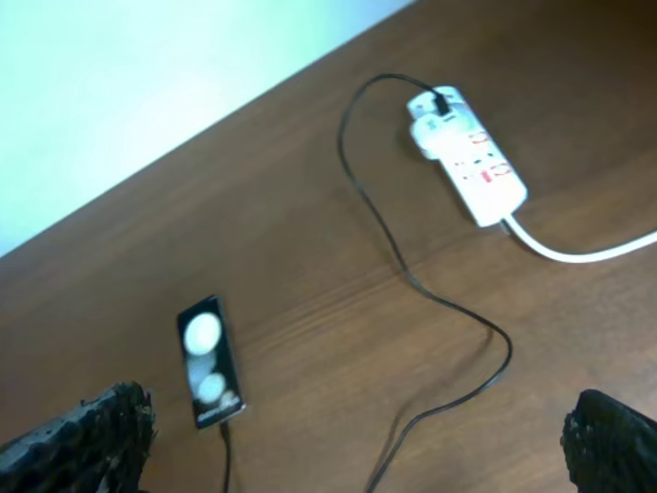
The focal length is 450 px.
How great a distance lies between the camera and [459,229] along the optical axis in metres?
0.523

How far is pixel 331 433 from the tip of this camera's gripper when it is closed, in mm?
432

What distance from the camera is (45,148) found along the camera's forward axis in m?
0.713

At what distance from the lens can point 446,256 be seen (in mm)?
515

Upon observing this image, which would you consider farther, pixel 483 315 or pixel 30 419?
pixel 30 419

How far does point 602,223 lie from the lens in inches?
18.01

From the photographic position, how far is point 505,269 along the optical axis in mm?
482

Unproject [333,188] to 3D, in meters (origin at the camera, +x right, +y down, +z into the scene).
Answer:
(0.008, -0.081, 0.621)

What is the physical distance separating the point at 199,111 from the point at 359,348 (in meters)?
0.478

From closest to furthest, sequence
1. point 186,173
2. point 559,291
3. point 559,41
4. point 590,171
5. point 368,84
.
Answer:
point 559,291
point 590,171
point 559,41
point 368,84
point 186,173

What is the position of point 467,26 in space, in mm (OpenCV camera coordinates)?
(206, -325, 640)

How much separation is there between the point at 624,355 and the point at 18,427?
80.3cm

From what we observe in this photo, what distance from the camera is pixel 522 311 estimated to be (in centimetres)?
45.8

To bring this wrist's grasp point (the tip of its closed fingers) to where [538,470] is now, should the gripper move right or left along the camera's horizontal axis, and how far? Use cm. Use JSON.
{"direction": "right", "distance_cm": 18.9}

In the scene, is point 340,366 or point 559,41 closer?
point 340,366

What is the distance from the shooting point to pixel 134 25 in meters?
0.609

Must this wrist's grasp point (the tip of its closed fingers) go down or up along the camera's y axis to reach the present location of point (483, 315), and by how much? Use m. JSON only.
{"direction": "down", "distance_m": 0.041}

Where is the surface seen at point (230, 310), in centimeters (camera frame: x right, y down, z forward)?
(-13.0, 8.6, 61.1)

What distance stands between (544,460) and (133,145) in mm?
731

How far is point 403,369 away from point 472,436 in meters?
0.098

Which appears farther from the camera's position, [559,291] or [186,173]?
[186,173]

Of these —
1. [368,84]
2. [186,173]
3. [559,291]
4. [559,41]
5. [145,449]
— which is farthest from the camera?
[186,173]

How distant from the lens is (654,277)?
1.371 ft

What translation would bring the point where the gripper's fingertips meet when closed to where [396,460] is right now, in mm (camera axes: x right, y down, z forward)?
(63, 187, 359)

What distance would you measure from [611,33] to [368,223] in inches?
15.68

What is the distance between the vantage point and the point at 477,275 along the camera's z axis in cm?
49.2

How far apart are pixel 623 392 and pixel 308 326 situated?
0.342 metres
